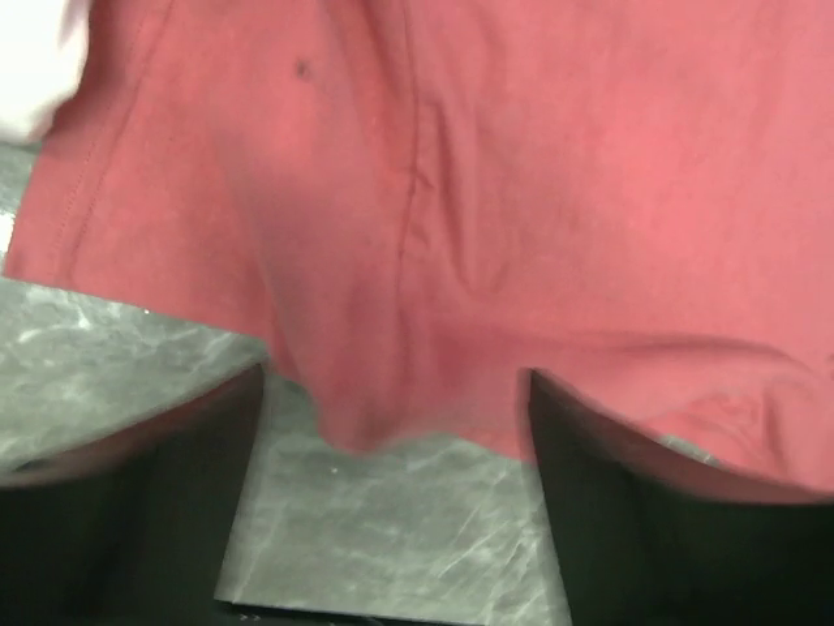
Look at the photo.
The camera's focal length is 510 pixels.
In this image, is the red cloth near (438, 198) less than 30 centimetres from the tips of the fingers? Yes.
